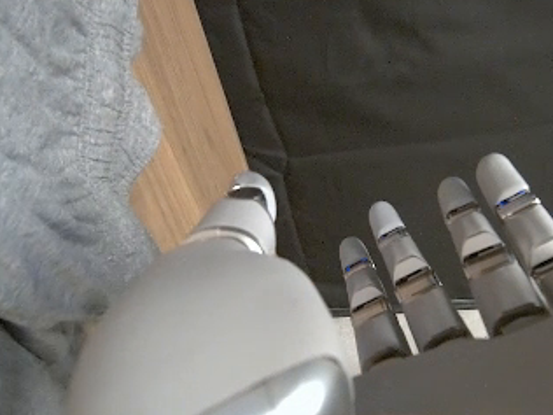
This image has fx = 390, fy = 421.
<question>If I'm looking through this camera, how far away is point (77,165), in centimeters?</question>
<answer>Approximately 22.2 cm</answer>
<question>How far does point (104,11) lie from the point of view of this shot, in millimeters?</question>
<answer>Approximately 241 mm</answer>
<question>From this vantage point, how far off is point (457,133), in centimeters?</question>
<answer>Approximately 51.4 cm</answer>
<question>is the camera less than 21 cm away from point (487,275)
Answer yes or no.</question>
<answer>Yes</answer>
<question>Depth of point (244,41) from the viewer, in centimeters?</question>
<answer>Approximately 50.7 cm</answer>
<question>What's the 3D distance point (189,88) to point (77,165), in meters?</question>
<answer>Approximately 0.258 m</answer>
